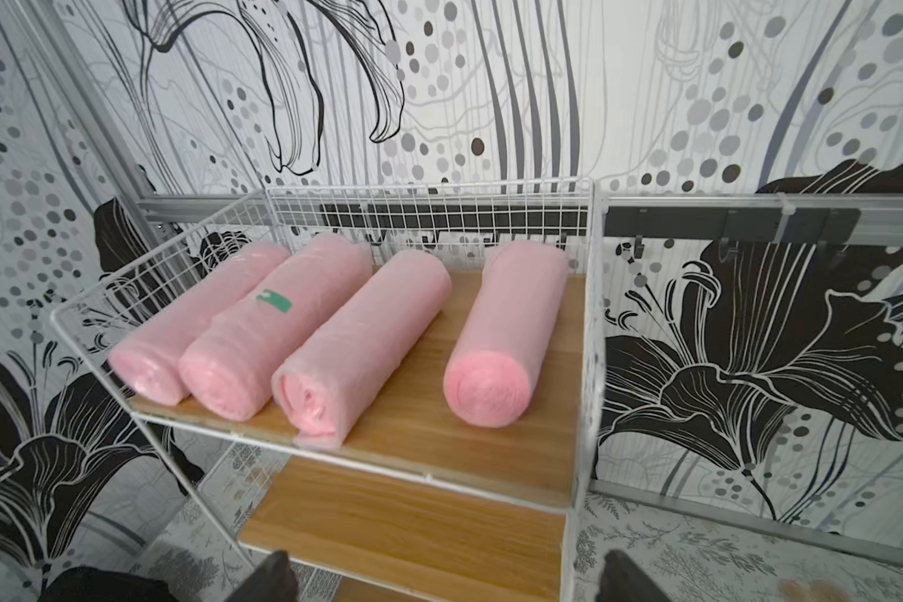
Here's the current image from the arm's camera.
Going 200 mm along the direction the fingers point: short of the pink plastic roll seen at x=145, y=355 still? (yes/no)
no

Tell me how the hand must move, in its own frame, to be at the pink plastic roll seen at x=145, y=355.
left 0.18 m; down 0.02 m; forward 0.14 m

